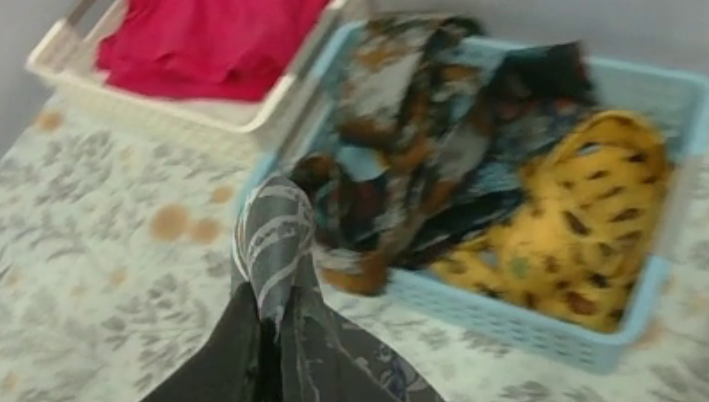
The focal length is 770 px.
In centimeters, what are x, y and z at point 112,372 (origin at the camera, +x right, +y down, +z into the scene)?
(-20.3, 14.4, 62.6)

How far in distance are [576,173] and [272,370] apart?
0.525 metres

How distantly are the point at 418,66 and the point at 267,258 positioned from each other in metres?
0.488

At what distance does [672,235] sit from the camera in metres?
0.492

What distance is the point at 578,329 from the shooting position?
0.473 metres

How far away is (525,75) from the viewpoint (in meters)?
0.605

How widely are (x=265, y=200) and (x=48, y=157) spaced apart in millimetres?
715

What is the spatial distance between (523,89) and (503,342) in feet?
0.648

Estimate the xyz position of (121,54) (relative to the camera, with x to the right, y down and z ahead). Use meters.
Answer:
(-0.237, -0.148, 0.761)

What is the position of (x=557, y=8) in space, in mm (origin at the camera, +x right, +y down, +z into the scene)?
(163, -157, 647)

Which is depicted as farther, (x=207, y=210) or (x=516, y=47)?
(x=207, y=210)

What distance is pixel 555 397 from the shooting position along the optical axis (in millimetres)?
535

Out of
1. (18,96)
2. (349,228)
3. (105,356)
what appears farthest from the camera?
(18,96)

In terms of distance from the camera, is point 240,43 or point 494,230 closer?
point 494,230

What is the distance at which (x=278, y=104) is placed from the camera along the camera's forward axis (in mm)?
627

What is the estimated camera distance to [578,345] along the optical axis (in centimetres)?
50.0

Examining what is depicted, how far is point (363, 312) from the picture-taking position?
1.979 feet

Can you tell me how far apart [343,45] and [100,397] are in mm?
355

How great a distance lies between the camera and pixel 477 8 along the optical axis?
69.3cm

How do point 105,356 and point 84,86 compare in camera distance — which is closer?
point 105,356

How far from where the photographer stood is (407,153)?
598mm

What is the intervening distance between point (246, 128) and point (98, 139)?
0.773ft

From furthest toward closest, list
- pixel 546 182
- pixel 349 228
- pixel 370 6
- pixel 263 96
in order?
pixel 370 6 → pixel 263 96 → pixel 546 182 → pixel 349 228
